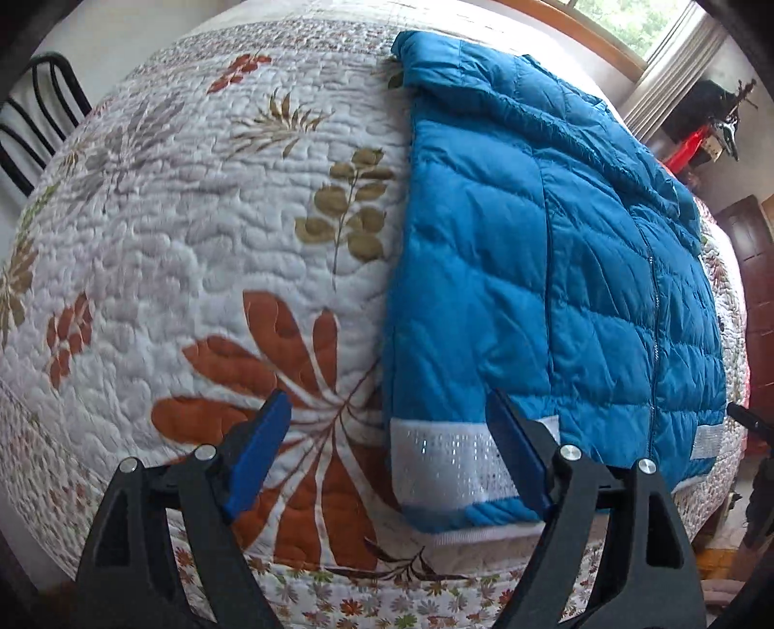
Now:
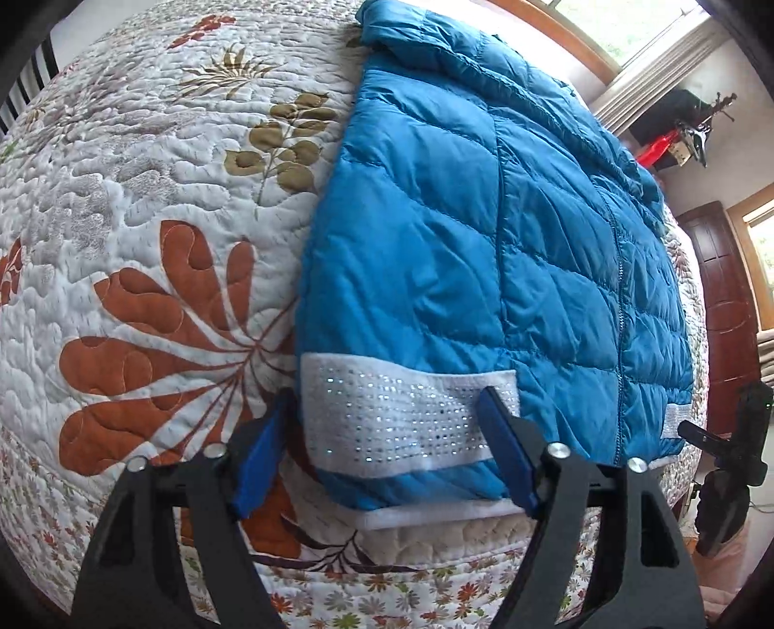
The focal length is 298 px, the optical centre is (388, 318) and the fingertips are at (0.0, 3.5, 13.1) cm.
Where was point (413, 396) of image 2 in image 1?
[476, 445]
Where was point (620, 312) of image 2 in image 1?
[655, 347]
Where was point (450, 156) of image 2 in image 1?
[504, 221]
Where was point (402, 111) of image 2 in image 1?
[457, 173]
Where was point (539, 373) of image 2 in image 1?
[579, 415]
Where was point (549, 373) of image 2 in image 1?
[588, 413]
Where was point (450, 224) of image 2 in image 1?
[506, 290]
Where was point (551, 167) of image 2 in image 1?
[594, 212]
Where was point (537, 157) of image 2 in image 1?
[580, 204]
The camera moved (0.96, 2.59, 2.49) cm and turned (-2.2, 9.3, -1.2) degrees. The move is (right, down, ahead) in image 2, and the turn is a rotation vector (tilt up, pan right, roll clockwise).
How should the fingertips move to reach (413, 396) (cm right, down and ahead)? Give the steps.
In image 1: (476, 445)
Lens distortion: too large to triangulate
Depth by eye ≈ 10.6 cm
Right of the camera = (x − centre x) × depth ÷ focal length = (413 − 388) × 10.6 ÷ 298 = 0.9 cm
Down from the camera = (y − centre y) × depth ÷ focal length = (396 − 318) × 10.6 ÷ 298 = 2.8 cm
From the fingertips = (right, down, depth) − fingertips = (0.9, 2.8, 10.6) − (0.0, 3.5, 13.1) = (0.9, -0.7, -2.5) cm
Is that point where the fingertips would close? maybe
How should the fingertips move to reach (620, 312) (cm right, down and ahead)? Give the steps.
In image 1: (655, 347)
Lens distortion: too large to triangulate
Depth by eye ≈ 17.8 cm
Right of the camera ≈ 17.8 cm
Down from the camera ≈ -0.4 cm
From the fingertips = (right, down, depth) − fingertips = (17.8, -0.4, 17.8) − (0.0, 3.5, 13.1) = (17.8, -3.9, 4.7) cm
Is that point where the fingertips would close? no
